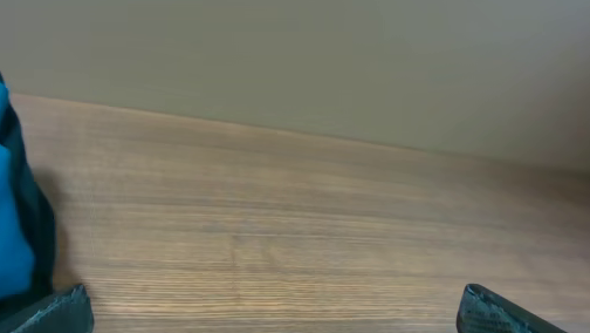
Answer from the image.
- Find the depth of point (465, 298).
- 9.6 centimetres or so.
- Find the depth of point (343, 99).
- 63.2 centimetres or so.
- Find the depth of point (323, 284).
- 35.5 centimetres or so.
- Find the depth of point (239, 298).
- 31.5 centimetres or so.
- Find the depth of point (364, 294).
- 35.8 centimetres or so.
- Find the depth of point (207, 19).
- 51.9 centimetres or so.
